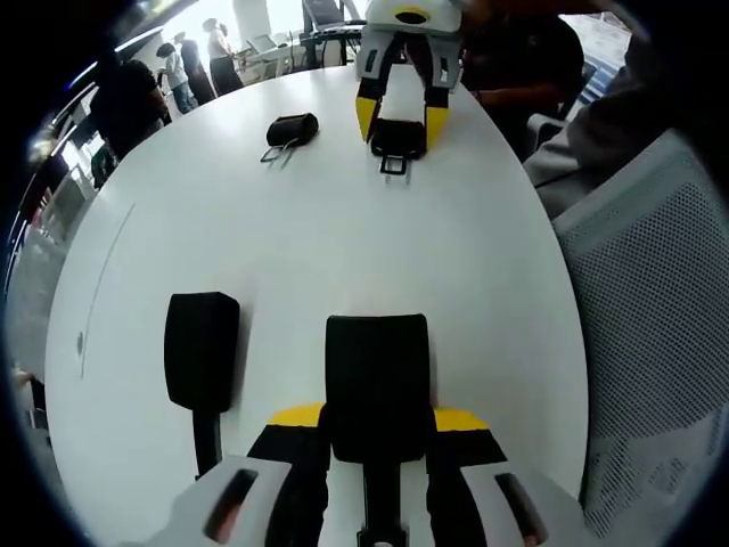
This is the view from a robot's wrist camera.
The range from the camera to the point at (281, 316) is 14.5 centimetres.
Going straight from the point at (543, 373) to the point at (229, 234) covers 26.0 centimetres.
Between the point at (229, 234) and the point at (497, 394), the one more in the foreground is the point at (497, 394).
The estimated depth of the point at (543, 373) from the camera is 12.5 centimetres.
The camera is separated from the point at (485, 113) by 25.4 centimetres.
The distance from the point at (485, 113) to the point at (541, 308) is 29.5 centimetres.
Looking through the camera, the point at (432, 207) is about 17.5 centimetres away.
